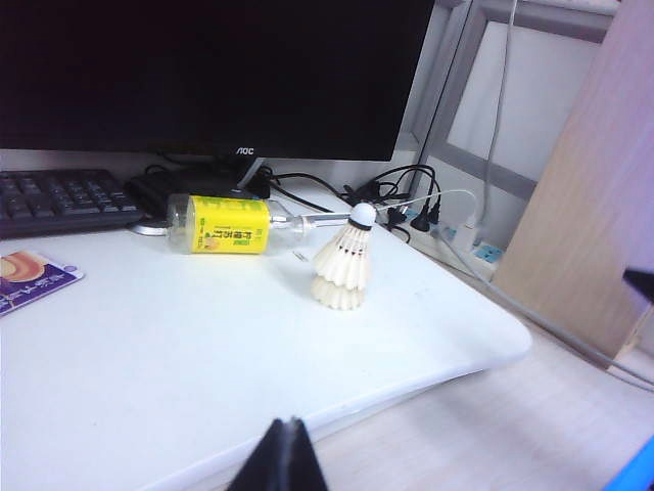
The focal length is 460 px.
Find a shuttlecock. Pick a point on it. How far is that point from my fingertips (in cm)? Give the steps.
Where the fingertips would meet: pixel (290, 432), depth: about 9.5 cm
Shuttlecock: pixel (341, 265), depth: about 47.8 cm
Forward = object depth - fingertip depth = 47.8 - 9.5 = 38.3 cm
Right of the fingertips: about 1.6 cm
Down from the fingertips: about -1.9 cm
Straight-line distance = sqrt(forward^2 + right^2 + down^2) = sqrt(38.3^2 + 1.6^2 + (-1.9)^2) = 38.4 cm
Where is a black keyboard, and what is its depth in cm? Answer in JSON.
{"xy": [42, 202], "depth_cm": 48.4}
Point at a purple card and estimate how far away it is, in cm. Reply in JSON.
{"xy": [31, 276], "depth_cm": 41.0}
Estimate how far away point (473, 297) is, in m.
0.600
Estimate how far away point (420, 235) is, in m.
0.823
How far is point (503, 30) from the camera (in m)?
0.834
